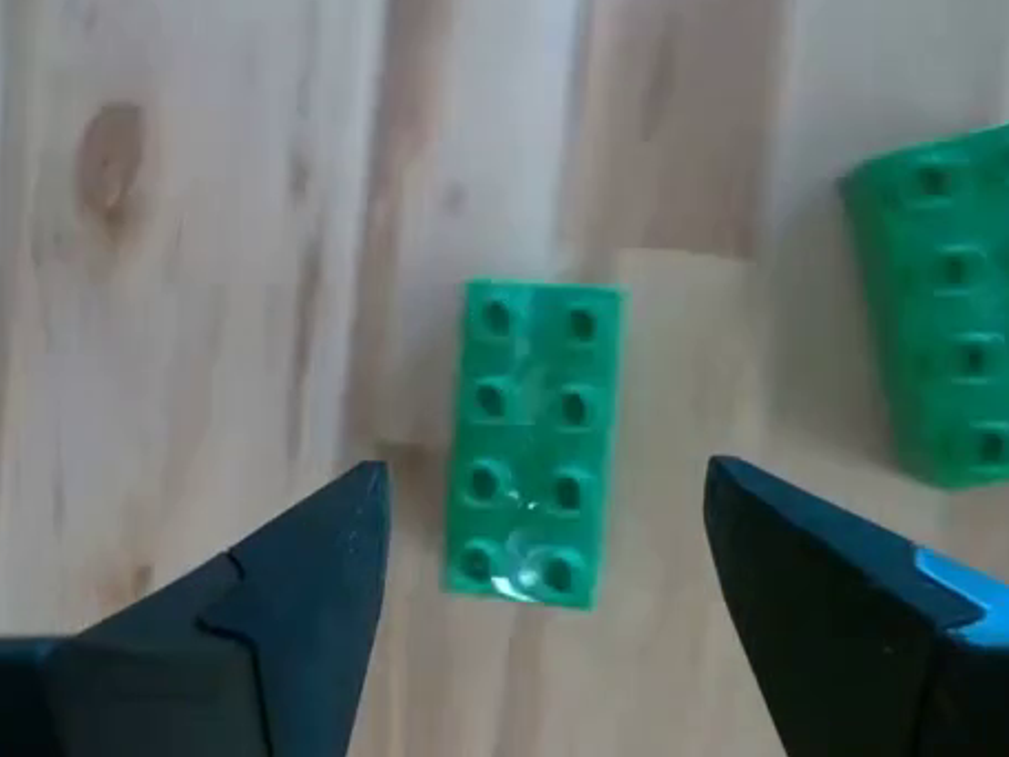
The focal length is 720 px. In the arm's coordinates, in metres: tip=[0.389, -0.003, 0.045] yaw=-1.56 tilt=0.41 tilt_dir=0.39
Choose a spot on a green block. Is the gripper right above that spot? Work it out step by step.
Green block: at (532, 472)
Where the gripper would land: (567, 463)
Error right in the image ≈ -0.006 m
Error up in the image ≈ -0.002 m
Image right, in the arm's axes = (cos(yaw), sin(yaw)) = (cos(-1.56), sin(-1.56)) = (0.011, -1.000)
Image up, in the arm's axes = (-sin(yaw), cos(yaw)) = (1.000, 0.011)
Move = error right × image right + error up × image up = -0.006 × (0.011, -1.000) + (-0.002) × (1.000, 0.011) = (-0.002, 0.006) m
Goal = tip + move = (0.389, -0.003) + (-0.002, 0.006) = (0.387, 0.003) m
Distance to move = √((-0.002)² + 0.006²) = 0.006 m
Lined up (within 0.02 m)? 0.006 < 0.02, so yes
